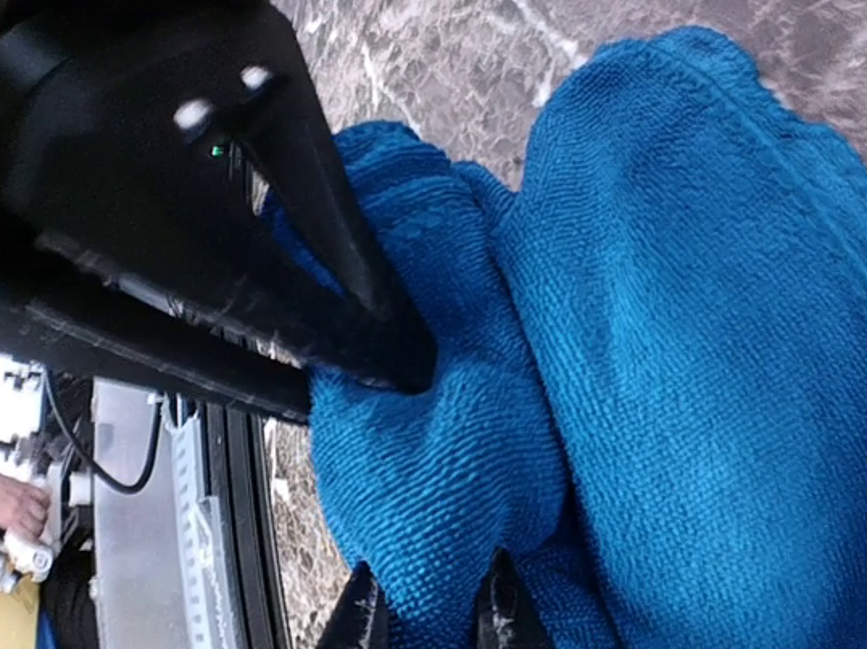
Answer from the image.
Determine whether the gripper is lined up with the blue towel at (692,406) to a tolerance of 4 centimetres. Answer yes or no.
no
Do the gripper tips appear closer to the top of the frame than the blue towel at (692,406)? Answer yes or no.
no
